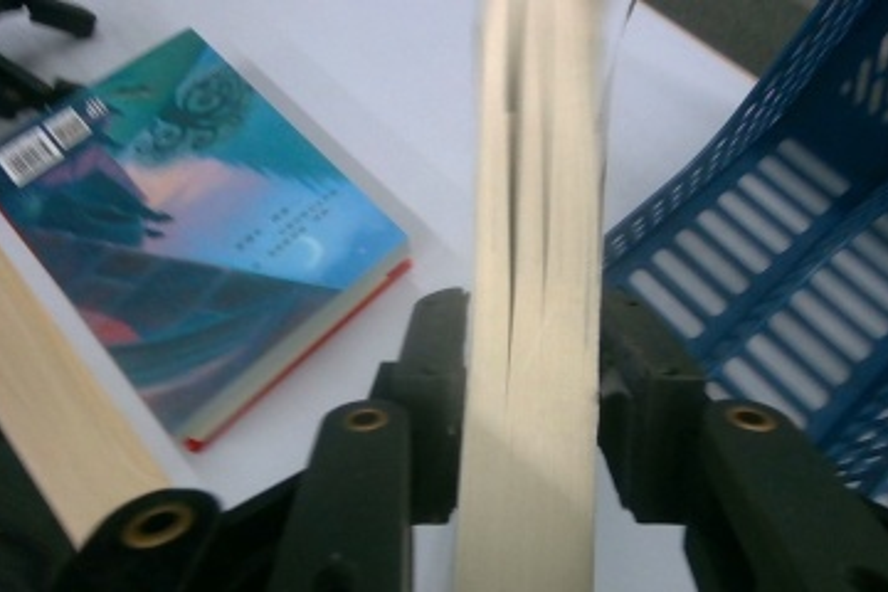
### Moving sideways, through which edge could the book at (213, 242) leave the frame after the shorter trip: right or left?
Left

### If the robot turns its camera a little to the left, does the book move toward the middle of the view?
Yes

